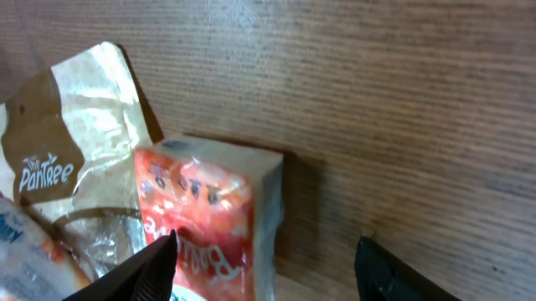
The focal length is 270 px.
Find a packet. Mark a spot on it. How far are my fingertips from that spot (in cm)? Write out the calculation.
Where the fingertips would meet: at (264, 249), depth ~ 9.5 cm
Packet: at (209, 181), depth ~ 8.3 cm
Forward = object depth - fingertip depth = 8.3 - 9.5 = -1.2 cm
Right of the fingertips ~ -1.7 cm
Down from the fingertips ~ -2.5 cm
Distance = sqrt(forward**2 + right**2 + down**2) = sqrt((-1.2)**2 + (-1.7)**2 + (-2.5)**2) = 3.3 cm
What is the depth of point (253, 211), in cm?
8.1
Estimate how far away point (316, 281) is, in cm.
11.7
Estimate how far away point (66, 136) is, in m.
0.137
